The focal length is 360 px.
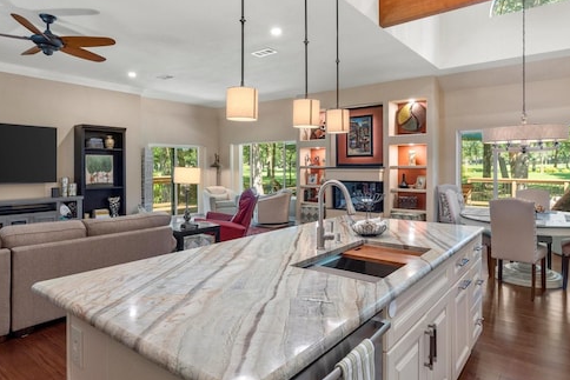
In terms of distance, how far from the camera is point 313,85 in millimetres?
6917

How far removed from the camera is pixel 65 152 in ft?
21.2

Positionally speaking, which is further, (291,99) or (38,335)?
(291,99)

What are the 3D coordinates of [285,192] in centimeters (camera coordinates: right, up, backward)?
(3, -4, -773)

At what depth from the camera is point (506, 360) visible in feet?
8.33

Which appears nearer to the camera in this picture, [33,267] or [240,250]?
[240,250]

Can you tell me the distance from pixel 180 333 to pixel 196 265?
73 centimetres

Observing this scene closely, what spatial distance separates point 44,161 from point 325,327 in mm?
6494

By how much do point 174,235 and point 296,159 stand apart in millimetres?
4361

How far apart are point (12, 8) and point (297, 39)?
2983 millimetres

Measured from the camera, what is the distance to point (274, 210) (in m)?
7.59

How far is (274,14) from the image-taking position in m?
3.63

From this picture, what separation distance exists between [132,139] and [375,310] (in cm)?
705

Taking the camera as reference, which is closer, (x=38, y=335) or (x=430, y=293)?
(x=430, y=293)

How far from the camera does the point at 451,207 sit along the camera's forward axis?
4719mm

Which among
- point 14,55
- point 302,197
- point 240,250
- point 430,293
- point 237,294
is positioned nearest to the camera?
point 237,294

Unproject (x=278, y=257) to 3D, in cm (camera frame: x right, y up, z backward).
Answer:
(-3, -35, -192)

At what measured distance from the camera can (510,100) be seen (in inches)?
227

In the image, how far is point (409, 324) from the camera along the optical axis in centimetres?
152

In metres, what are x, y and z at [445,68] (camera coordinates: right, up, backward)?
(2.58, 1.95, -5.62)

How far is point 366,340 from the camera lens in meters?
1.16

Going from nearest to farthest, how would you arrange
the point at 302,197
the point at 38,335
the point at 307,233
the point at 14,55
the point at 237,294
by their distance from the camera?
the point at 237,294 < the point at 307,233 < the point at 38,335 < the point at 14,55 < the point at 302,197

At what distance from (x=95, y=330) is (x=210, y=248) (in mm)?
857
